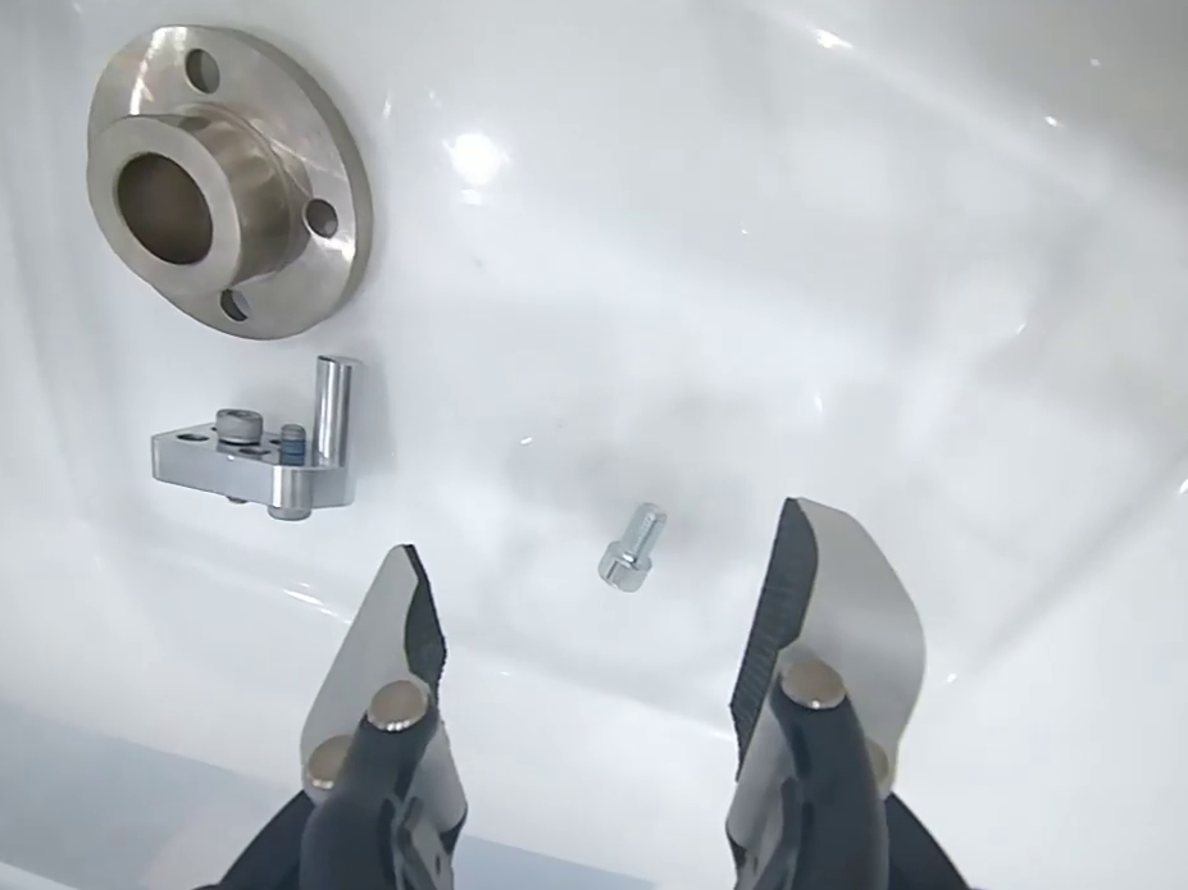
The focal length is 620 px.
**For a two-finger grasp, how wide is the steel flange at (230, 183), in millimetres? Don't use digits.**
sixty-three millimetres

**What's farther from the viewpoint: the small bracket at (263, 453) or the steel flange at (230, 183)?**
the small bracket

